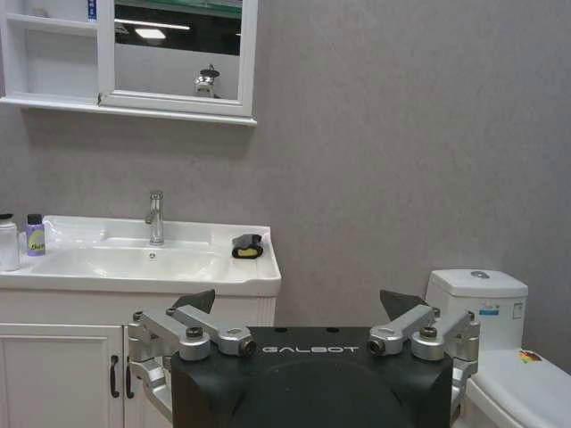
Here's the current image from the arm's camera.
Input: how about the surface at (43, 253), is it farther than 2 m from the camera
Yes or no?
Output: No
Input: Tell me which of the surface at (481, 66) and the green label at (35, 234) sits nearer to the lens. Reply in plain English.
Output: The green label at (35, 234), I think.
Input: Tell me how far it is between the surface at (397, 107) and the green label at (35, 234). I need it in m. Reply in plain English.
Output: Just about 1.25 m.
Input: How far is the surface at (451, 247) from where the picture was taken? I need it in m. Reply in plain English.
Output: Roughly 1.39 m from the viewpoint.
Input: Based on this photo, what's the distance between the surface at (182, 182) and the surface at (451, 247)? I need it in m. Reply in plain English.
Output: It comes to 1.08 m.
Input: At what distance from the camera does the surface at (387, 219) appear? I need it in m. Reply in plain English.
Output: I'd estimate 1.35 m.
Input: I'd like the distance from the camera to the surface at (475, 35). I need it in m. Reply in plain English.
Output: 1.23 m from the camera.
